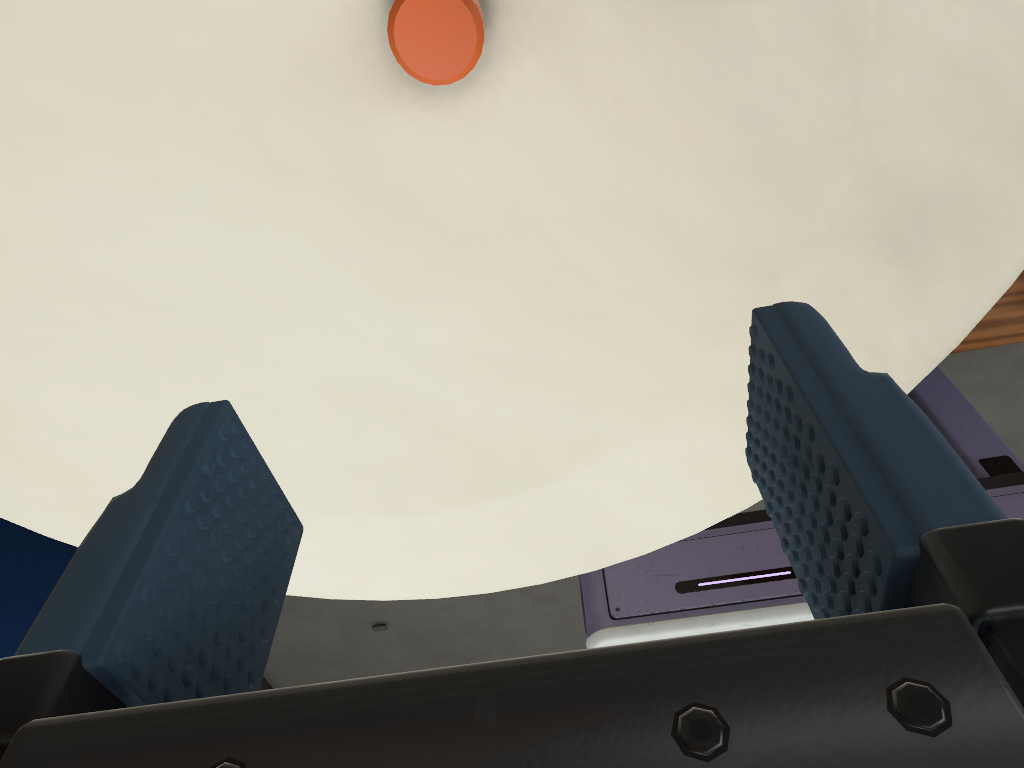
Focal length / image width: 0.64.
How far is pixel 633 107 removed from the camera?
0.933 ft

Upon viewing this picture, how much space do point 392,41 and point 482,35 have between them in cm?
3.3

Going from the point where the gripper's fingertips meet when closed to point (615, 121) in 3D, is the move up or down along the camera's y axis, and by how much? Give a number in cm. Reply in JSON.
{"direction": "up", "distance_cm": 12.2}

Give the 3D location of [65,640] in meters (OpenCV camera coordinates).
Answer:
(-0.057, 0.033, 0.085)

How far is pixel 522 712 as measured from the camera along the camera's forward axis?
0.200ft

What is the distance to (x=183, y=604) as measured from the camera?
101mm

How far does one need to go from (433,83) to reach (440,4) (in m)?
0.03

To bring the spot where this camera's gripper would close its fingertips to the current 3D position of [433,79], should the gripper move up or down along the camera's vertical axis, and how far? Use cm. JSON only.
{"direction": "up", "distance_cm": 12.5}

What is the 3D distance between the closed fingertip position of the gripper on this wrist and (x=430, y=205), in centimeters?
20.4

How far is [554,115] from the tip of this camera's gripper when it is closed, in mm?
199

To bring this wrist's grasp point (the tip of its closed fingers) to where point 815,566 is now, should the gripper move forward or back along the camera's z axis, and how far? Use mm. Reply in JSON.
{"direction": "back", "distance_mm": 30}

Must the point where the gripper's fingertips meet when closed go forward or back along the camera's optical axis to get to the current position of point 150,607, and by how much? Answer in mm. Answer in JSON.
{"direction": "back", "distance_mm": 37}

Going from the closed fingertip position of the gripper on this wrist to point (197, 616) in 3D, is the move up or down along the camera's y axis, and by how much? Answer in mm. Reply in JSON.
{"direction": "down", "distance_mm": 27}

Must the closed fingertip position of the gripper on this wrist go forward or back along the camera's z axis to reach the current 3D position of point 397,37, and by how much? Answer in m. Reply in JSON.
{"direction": "forward", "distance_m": 0.115}

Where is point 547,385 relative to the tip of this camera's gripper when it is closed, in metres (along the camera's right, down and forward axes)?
(0.022, -0.008, 0.247)

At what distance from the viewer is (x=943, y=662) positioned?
0.188 feet

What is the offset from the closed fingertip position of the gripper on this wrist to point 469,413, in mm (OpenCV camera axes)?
(-23, 8, 258)

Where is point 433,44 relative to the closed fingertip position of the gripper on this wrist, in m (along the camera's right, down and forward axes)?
(-0.027, -0.135, 0.117)

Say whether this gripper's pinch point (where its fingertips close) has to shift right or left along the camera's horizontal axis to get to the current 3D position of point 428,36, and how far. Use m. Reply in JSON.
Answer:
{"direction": "left", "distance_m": 0.029}

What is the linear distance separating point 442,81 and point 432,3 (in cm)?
2.7
